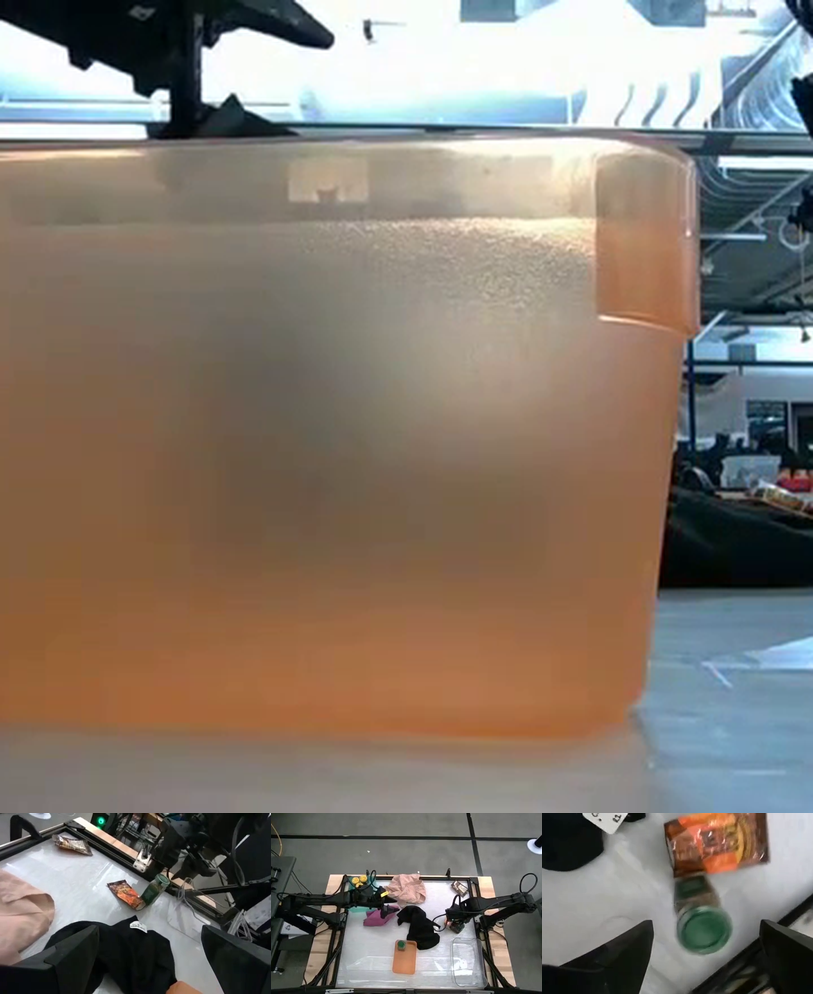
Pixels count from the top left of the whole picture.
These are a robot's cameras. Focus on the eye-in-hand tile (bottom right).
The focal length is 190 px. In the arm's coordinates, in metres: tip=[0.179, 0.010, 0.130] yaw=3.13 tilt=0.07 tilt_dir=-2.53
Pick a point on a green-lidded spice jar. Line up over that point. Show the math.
Green-lidded spice jar: at (703, 927)
Spot straight below the gripper: (699, 897)
Offset right in the picture ~ 0.002 m
Offset up in the picture ~ -0.020 m
Picture right, in the arm's axes = (cos(yaw), sin(yaw)) = (cos(3.13), sin(3.13)) = (-1.000, 0.012)
Picture up, in the arm's axes = (-sin(yaw), cos(yaw)) = (-0.012, -1.000)
Move = offset right * picture right + offset up * picture up = 0.002 * (-1.000, 0.012) + (-0.020) * (-0.012, -1.000) = (-0.002, 0.020) m
New position = tip + move = (0.179, 0.010) + (-0.002, 0.020) = (0.177, 0.030) m
Distance to move = sqrt((-0.002)**2 + 0.020**2) = 0.02010 m
Already lined up (within 0.02 m)? 0.02010 >= 0.02, so no
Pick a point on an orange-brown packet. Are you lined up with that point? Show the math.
Orange-brown packet: at (719, 838)
Spot straight below the gripper: (699, 897)
Offset right in the picture ~ 0.031 m
Offset up in the picture ~ 0.047 m
Picture right, in the arm's axes = (cos(yaw), sin(yaw)) = (cos(3.13), sin(3.13)) = (-1.000, 0.012)
Picture up, in the arm's axes = (-sin(yaw), cos(yaw)) = (-0.012, -1.000)
Move = offset right * picture right + offset up * picture up = 0.031 * (-1.000, 0.012) + 0.047 * (-0.012, -1.000) = (-0.032, -0.047) m
New position = tip + move = (0.179, 0.010) + (-0.032, -0.047) = (0.147, -0.037) m
Distance to move = sqrt((-0.032)**2 + (-0.047)**2) = 0.057 m
Lined up (within 0.02 m)? 0.057 >= 0.02, so no
